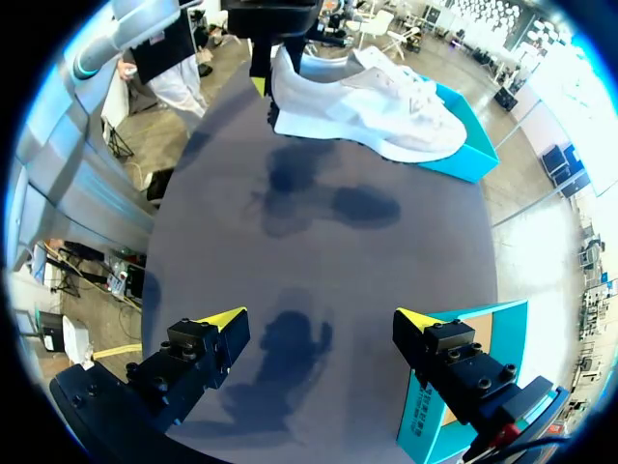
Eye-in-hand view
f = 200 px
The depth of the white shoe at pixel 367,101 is 186 mm.
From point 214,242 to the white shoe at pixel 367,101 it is 387 mm.
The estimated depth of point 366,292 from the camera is 404 mm.
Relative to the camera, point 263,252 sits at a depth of 403 mm.
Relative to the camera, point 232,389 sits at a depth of 307 mm.
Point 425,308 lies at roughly 406 mm from the camera.
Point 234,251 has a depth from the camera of 396 mm.
